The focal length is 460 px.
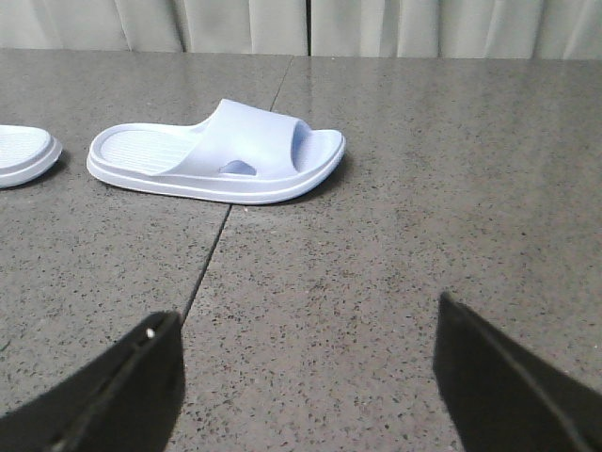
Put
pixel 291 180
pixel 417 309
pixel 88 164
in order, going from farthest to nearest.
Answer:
pixel 88 164 > pixel 291 180 > pixel 417 309

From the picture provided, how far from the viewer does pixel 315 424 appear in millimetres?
243

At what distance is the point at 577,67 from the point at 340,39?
331 mm

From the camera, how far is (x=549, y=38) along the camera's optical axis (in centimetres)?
67.0

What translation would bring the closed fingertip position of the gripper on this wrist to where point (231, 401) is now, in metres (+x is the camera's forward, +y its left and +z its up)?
(0.138, 0.039, -0.070)

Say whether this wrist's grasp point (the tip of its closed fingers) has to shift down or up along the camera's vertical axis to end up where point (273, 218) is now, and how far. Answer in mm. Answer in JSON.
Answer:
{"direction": "up", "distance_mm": 29}

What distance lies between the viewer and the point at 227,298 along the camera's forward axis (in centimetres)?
31.6

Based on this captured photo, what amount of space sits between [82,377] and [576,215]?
397 mm

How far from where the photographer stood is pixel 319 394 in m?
0.26

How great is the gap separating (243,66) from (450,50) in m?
0.31

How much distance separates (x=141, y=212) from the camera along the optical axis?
1.301ft

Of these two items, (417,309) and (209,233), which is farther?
(209,233)

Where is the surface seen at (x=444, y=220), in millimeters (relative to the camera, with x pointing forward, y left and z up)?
(376, -119, -5)

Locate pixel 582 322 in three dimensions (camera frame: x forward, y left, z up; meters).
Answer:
(0.291, -0.177, -0.067)

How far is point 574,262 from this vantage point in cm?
33.4

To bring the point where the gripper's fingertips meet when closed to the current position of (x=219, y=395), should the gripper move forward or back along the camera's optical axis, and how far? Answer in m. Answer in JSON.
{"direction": "forward", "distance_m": 0.141}

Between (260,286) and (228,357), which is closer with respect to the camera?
(228,357)

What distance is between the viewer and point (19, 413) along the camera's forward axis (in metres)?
0.07

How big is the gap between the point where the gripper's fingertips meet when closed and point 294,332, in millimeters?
179

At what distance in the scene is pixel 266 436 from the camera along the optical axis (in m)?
0.24

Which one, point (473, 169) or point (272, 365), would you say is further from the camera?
point (473, 169)

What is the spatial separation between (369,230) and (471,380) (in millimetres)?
277

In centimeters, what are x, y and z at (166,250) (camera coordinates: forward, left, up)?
(35.6, 10.1, -2.7)

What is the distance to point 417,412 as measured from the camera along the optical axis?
0.809ft

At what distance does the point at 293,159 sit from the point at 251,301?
14.3cm

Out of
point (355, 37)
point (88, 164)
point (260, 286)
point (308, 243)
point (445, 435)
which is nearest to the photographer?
point (445, 435)

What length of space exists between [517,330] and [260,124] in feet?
0.85
